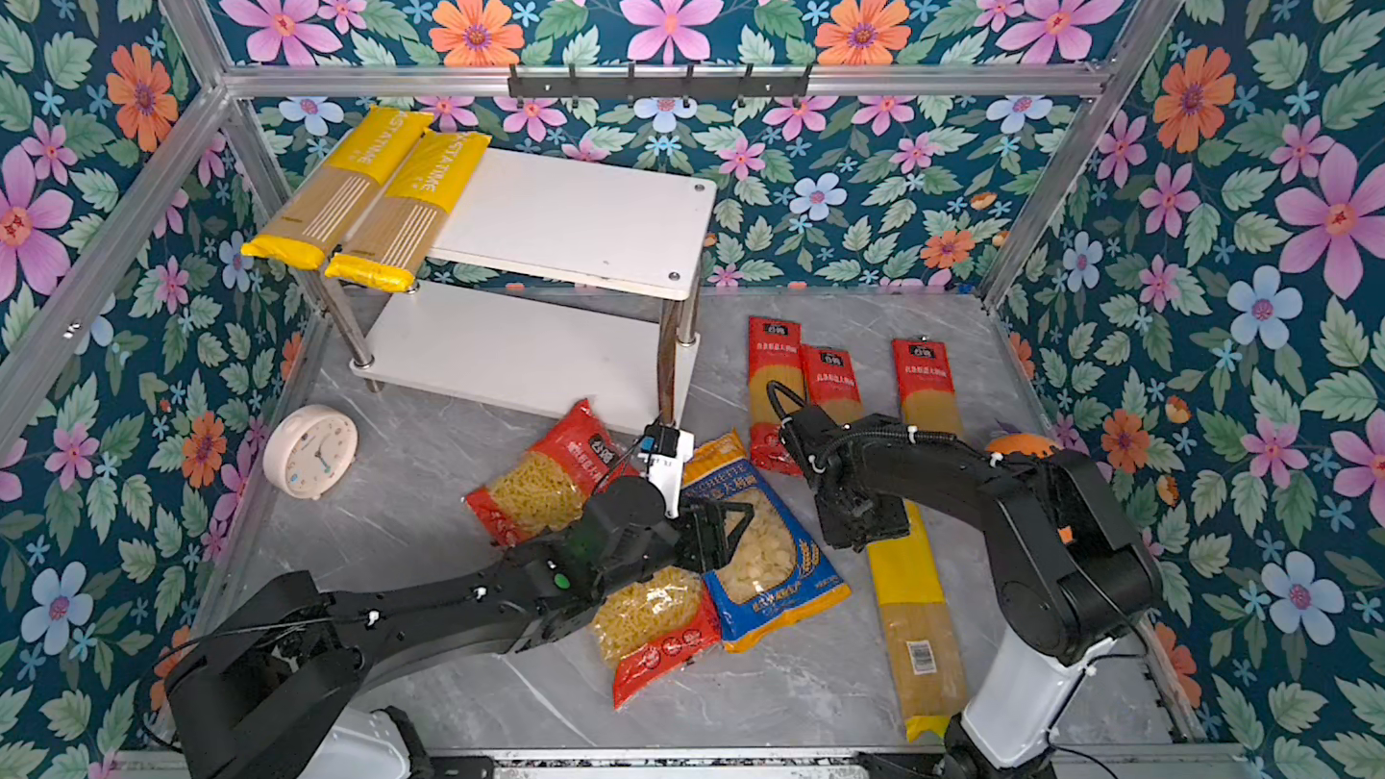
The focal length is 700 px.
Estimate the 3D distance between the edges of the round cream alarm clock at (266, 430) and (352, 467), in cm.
13.3
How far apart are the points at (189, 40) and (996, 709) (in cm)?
116.2
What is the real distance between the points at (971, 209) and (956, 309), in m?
0.171
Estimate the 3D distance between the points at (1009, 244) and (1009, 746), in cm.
82.4
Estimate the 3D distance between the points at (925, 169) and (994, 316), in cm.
34.9
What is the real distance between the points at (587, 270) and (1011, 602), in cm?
49.4
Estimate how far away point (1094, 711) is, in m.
0.820
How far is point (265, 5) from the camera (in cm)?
88.3
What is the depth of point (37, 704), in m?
0.692
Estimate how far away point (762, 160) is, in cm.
107.2
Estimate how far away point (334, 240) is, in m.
0.791
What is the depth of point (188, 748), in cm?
43.4
